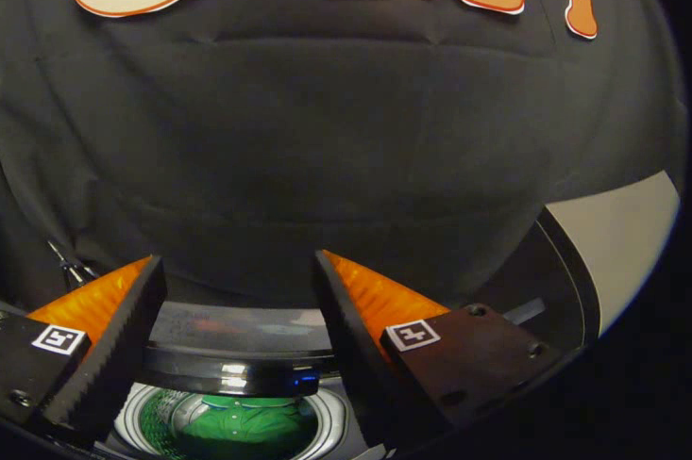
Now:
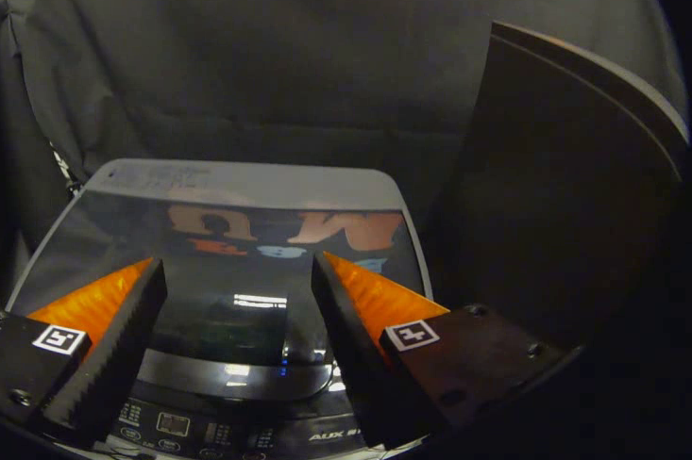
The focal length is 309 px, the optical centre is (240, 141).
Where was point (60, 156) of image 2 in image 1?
[51, 241]
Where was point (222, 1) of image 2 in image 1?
[211, 94]
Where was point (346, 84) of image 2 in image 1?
[352, 182]
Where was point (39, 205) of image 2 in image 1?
[34, 284]
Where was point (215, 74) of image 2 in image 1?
[208, 173]
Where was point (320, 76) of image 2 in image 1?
[325, 176]
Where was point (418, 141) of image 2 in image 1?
[425, 228]
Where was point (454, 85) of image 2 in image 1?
[468, 172]
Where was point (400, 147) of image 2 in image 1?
[406, 235]
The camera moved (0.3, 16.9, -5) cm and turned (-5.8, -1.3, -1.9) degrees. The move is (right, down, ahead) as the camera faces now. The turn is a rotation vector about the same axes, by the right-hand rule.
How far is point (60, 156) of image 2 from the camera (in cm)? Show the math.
Same point in image 1: (51, 241)
Lens distortion: too large to triangulate
Depth by eye ~ 77.4 cm
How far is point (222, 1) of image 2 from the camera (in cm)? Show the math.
Same point in image 1: (211, 94)
Lens distortion: too large to triangulate
Depth by eye ~ 54.2 cm
